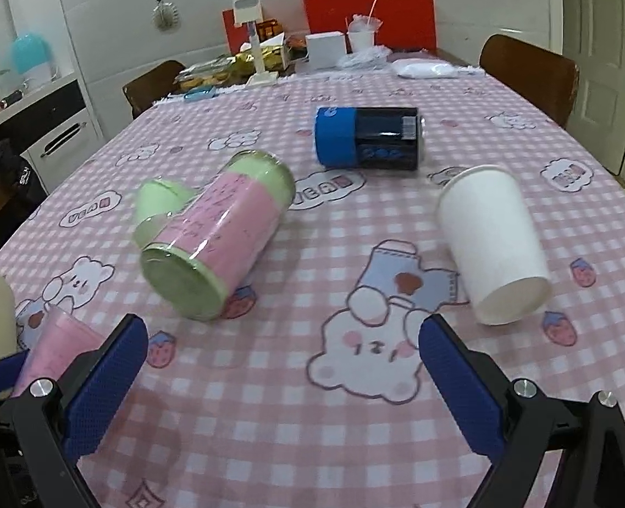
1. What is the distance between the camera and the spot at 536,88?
~59.2 centimeters
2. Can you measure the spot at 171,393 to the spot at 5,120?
~130.0 centimeters
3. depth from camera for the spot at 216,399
~18.6 centimeters
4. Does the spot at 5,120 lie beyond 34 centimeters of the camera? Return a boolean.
true
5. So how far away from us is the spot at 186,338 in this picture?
~22.2 centimeters
